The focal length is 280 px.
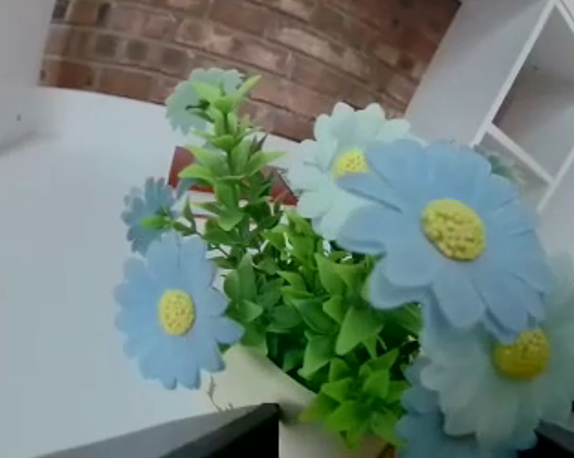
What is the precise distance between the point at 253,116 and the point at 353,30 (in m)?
0.274

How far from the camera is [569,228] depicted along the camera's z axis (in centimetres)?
55.2

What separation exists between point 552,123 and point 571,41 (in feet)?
0.669

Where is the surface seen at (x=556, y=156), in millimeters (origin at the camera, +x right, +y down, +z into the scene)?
(546, -184, 401)

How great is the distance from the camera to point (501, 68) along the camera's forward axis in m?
0.317

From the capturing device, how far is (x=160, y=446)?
0.069 m

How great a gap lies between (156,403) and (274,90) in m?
0.579

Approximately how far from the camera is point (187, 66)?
1.767 ft

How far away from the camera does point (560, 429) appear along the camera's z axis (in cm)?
4.2

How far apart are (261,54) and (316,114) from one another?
17.0 cm

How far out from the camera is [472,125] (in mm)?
359

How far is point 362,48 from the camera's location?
1.805 feet

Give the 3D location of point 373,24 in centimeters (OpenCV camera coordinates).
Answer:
(14.9, -44.8, 52.5)

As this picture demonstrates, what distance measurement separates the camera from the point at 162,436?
0.246 ft

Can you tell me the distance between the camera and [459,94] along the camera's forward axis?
0.400 m

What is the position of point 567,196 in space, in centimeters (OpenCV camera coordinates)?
(84.3, -14.0, 57.2)
